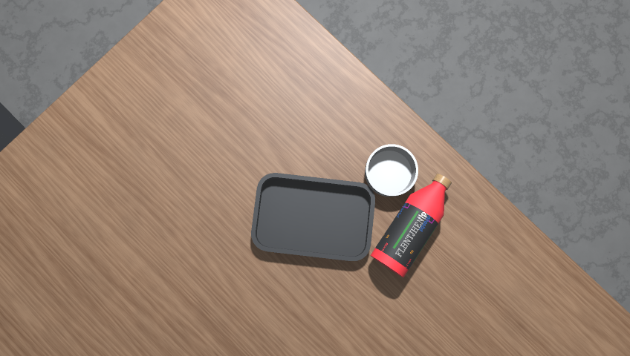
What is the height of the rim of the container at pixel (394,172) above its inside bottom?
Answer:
About 0.033 metres.
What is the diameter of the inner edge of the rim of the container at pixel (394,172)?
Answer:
About 0.082 metres.
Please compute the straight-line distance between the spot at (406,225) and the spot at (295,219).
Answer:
About 0.195 metres.
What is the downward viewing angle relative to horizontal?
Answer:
About 83°.
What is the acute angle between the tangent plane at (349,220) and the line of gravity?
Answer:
About 90°.
